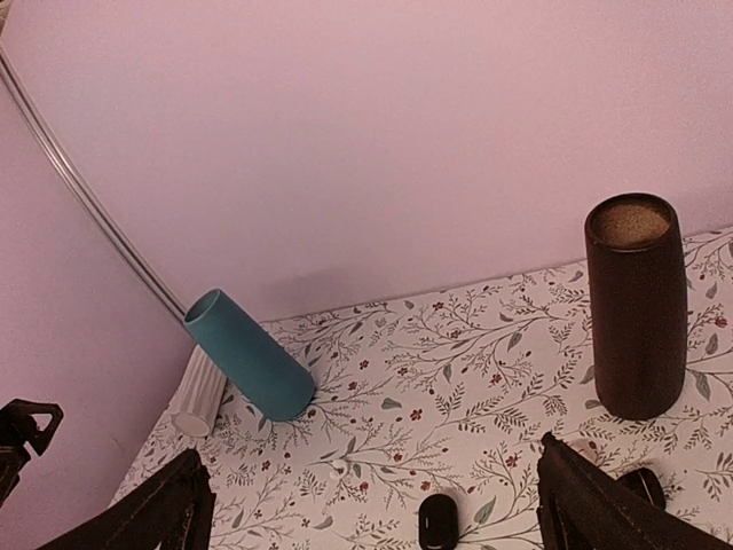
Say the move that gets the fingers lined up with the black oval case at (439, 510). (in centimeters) Right: 6.8 centimetres, down: 25.9 centimetres.
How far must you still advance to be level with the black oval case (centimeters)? 13.6 centimetres.
